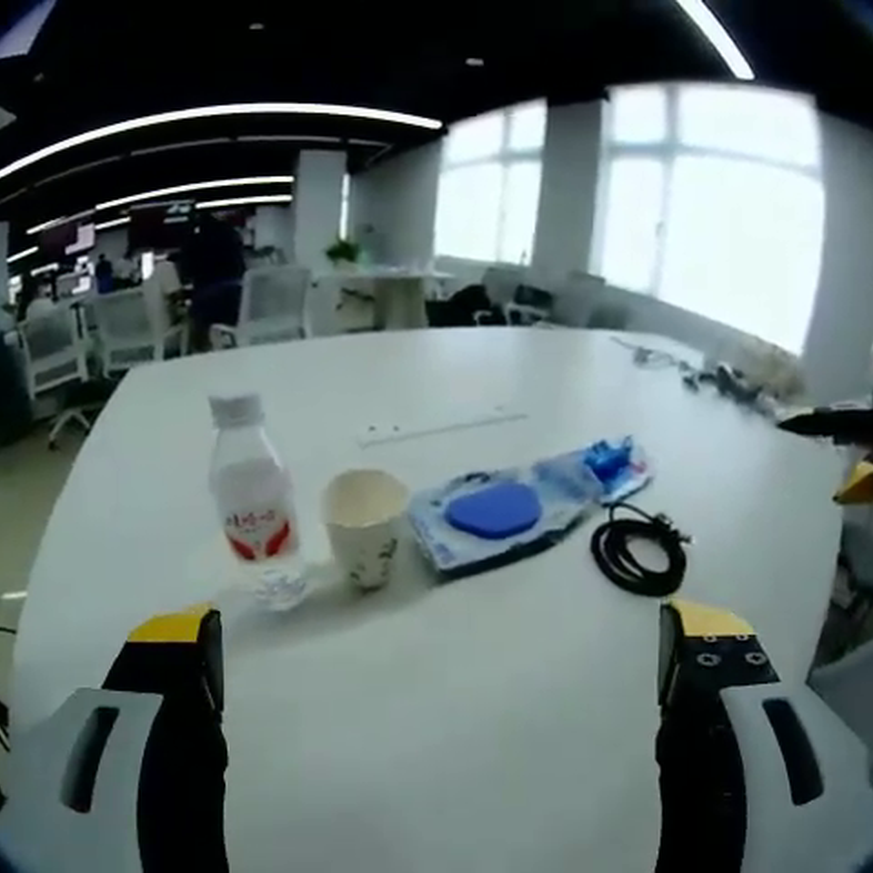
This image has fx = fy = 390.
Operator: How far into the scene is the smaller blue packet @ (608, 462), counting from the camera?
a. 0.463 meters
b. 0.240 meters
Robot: a.
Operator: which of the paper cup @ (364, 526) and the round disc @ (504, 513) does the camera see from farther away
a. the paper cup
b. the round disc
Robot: b.
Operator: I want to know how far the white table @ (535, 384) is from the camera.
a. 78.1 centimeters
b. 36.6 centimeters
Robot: a.
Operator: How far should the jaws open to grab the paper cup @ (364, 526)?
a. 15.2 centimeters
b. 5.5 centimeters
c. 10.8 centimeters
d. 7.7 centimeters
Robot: b.
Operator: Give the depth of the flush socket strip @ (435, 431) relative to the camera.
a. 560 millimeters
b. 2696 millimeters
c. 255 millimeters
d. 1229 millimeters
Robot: a.
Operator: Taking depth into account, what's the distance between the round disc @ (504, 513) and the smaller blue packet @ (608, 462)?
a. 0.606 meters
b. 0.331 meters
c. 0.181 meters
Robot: c.
